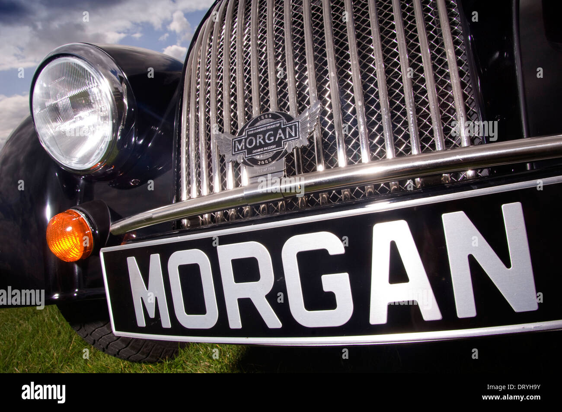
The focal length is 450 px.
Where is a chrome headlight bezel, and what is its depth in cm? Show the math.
Position in the image: (117, 103)
Endpoints: (82, 43), (119, 170)
Apparent span = √((119 - 82)² + (170 - 43)²) = 132 px
Actual span ≈ 20.3 cm
Depth = focal length × actual span / apparent span = 450 × 20.3 / 132 = 69.2 cm
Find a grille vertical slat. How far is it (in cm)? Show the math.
Position in the image: (203, 112)
Endpoints: (203, 194), (208, 20)
Apparent span = √((208 - 203)² + (194 - 20)²) = 174 px
Actual span ≈ 27.0 cm
Depth = focal length × actual span / apparent span = 450 × 27.0 / 174 = 69.8 cm
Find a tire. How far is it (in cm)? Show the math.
Position in the image: (105, 337)
Endpoints: (58, 307), (172, 357)
Apparent span = √((172 - 58)² + (357 - 307)²) = 124 px
Actual span ≈ 22.2 cm
Depth = focal length × actual span / apparent span = 450 × 22.2 / 124 = 80.6 cm
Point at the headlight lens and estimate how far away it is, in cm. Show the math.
Position in the image: (73, 112)
Endpoints: (63, 56), (85, 170)
Apparent span = √((85 - 63)² + (170 - 56)²) = 116 px
Actual span ≈ 17.5 cm
Depth = focal length × actual span / apparent span = 450 × 17.5 / 116 = 67.9 cm
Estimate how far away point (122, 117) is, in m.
0.685
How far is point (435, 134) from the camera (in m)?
0.535
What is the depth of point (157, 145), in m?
0.754
